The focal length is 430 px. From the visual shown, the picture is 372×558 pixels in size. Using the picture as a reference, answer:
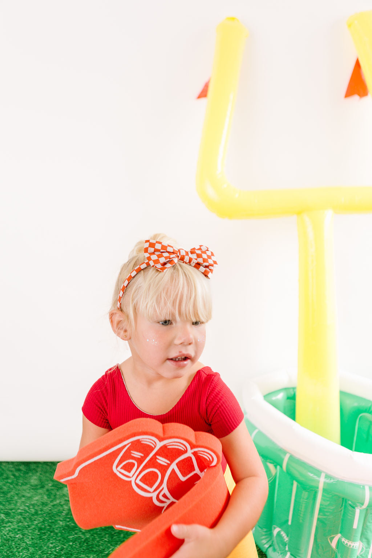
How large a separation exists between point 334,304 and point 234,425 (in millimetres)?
549

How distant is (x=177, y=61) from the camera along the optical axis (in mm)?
1427

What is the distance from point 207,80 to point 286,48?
0.28m

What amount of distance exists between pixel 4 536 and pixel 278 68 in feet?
5.61

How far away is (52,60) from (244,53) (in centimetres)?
64

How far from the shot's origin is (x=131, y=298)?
917mm

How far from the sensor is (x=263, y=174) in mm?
1465

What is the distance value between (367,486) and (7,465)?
1.30 metres

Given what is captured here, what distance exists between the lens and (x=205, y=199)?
1255 millimetres

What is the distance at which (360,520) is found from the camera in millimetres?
1005

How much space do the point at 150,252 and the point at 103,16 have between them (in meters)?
0.99

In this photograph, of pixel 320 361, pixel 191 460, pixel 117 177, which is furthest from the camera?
pixel 117 177

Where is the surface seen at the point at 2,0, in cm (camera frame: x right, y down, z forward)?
(-61, -92, 141)

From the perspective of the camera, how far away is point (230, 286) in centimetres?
152

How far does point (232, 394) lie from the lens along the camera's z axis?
0.96 meters

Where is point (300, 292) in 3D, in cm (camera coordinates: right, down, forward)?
(35, 4, 129)

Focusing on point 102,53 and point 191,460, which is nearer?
point 191,460

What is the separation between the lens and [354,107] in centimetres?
143

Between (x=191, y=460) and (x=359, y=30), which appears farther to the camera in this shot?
(x=359, y=30)

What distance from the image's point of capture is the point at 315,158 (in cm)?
146

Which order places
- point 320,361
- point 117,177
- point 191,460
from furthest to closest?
1. point 117,177
2. point 320,361
3. point 191,460

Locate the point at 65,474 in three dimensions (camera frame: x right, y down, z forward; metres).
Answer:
(-0.20, 0.32, 0.70)

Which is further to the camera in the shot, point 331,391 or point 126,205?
point 126,205
